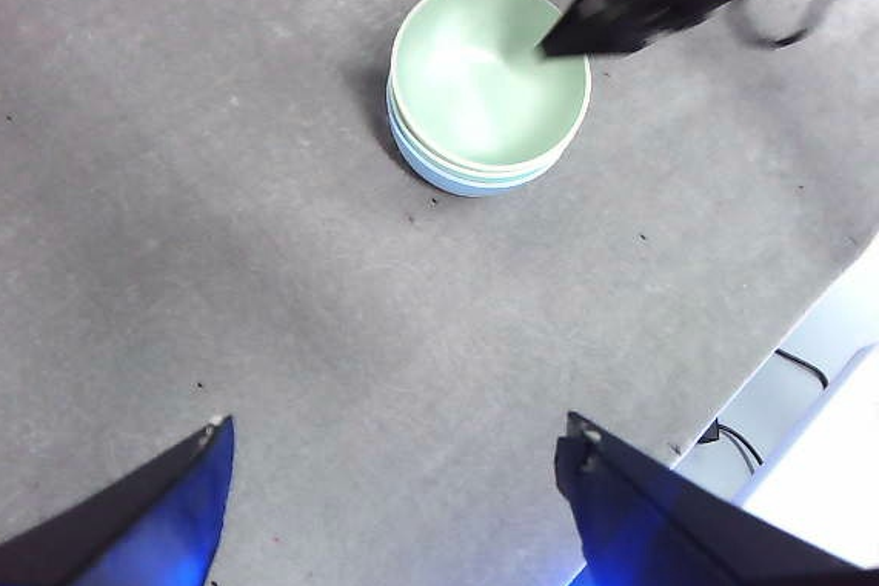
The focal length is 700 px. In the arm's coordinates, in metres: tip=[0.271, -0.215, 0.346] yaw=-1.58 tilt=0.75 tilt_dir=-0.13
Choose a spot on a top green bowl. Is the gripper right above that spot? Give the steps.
Top green bowl: pixel (497, 108)
Going straight down, the gripper lands at: (339, 540)
Gap right in the picture ≈ 0.112 m
Gap up in the picture ≈ 0.309 m
Picture right, in the arm's axes = (cos(yaw), sin(yaw)) = (cos(-1.58), sin(-1.58)) = (-0.009, -1.000)
Picture up, in the arm's axes = (-sin(yaw), cos(yaw)) = (1.000, -0.009)
Move = gap right × picture right + gap up × picture up = 0.112 × (-0.009, -1.000) + 0.309 × (1.000, -0.009) = (0.308, -0.115) m
Goal = tip + move = (0.271, -0.215) + (0.308, -0.115) = (0.579, -0.330) m
Distance to move = √(0.308² + (-0.115)²) = 0.329 m
Lined up (within 0.02 m)? 0.329 ≥ 0.02, so no
